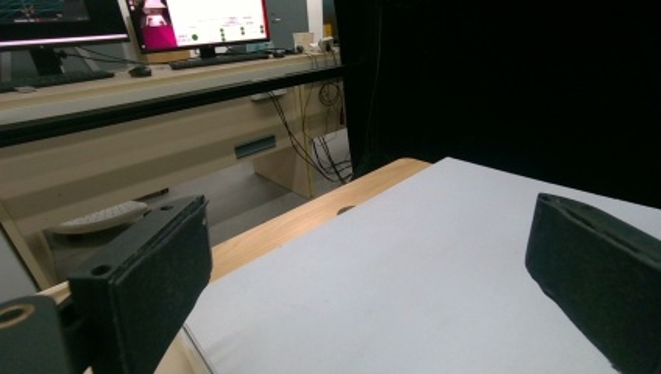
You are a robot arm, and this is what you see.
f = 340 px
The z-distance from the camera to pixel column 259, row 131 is 1567 millimeters.
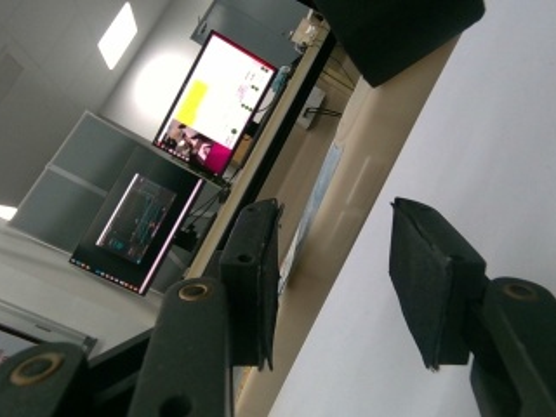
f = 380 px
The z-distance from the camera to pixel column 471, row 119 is 316 millimeters.
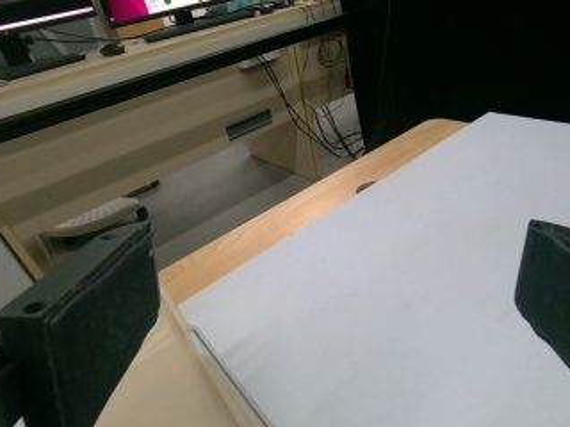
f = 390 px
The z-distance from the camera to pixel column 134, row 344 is 82 millimeters.
